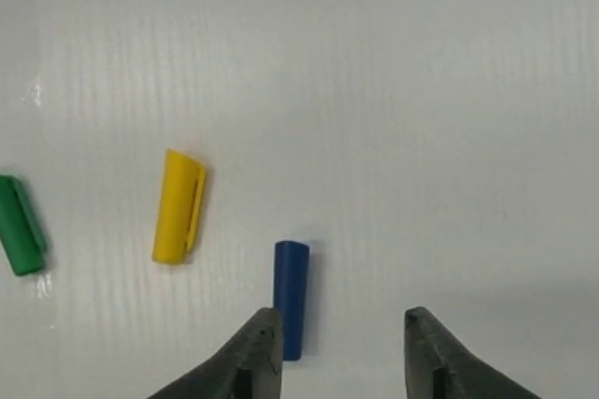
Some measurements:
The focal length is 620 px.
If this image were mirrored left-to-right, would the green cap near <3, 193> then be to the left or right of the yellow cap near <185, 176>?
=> Right
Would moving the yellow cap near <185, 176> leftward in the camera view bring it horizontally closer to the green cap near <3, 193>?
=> Yes
